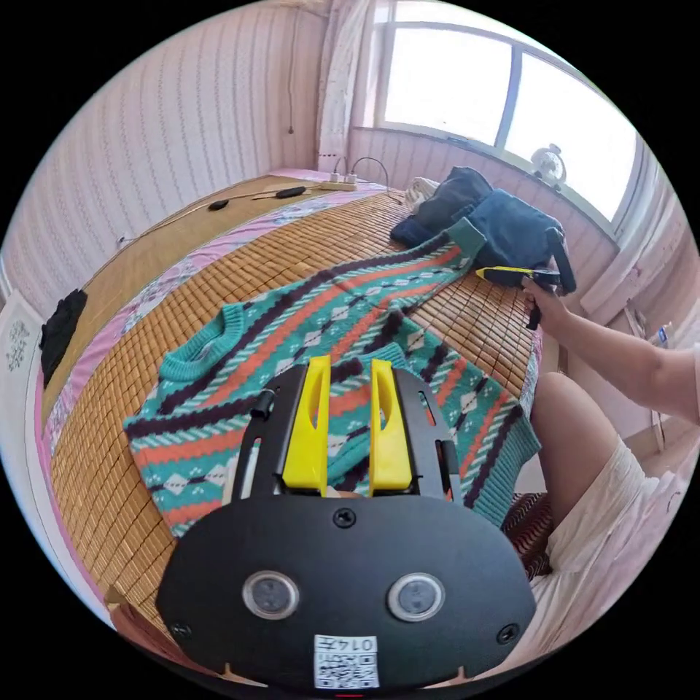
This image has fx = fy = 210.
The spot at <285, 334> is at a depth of 34.2 centimetres.
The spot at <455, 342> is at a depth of 36.3 centimetres.
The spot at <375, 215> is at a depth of 64.8 centimetres.
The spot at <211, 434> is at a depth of 23.2 centimetres.
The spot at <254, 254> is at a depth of 48.7 centimetres.
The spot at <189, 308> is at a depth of 38.0 centimetres.
